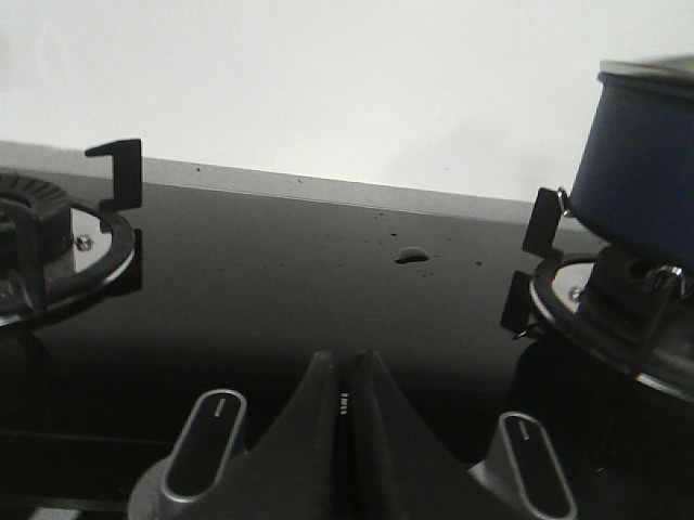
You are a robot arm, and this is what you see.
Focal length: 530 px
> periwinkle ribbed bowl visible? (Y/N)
N
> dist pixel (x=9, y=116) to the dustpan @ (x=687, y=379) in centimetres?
I can't spot any dustpan.
> How far from the camera would you say pixel (x=281, y=185) is in centimetres?
The distance from the camera to pixel (x=281, y=185) comes out to 52.8 centimeters.
